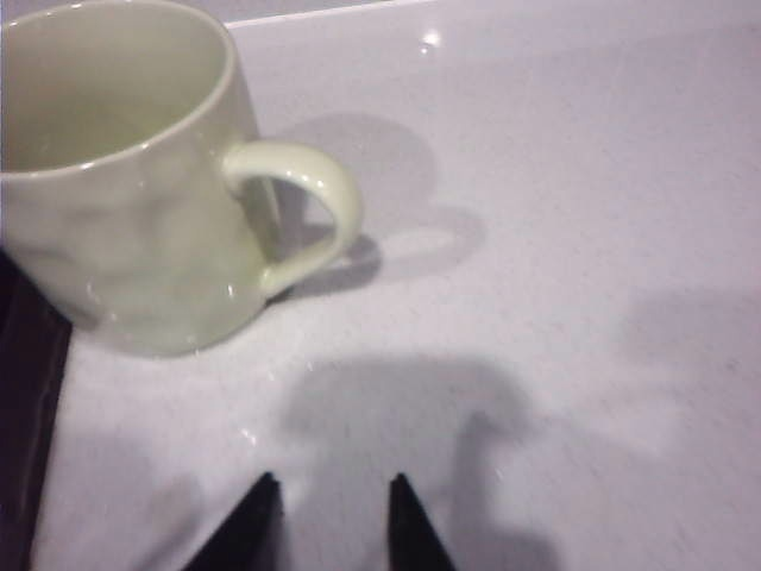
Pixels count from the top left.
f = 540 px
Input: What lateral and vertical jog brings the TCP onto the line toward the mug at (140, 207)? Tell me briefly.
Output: Shift 0.057 m to the left and 0.024 m up.
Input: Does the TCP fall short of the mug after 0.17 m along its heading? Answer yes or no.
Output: No.
